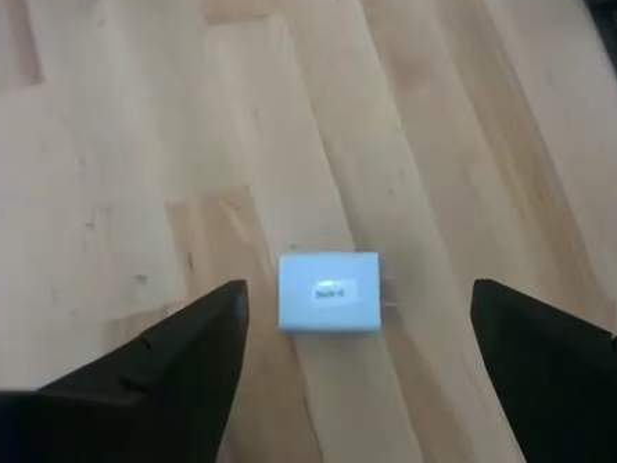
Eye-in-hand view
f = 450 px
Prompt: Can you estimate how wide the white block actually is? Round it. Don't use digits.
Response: Five centimetres.

